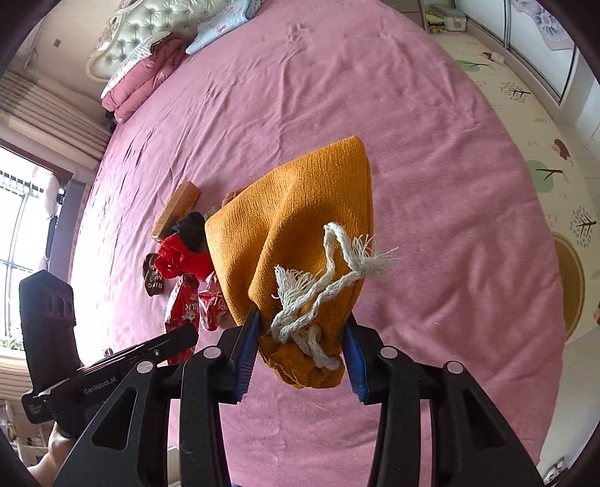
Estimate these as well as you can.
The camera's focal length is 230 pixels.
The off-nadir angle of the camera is 29 deg.
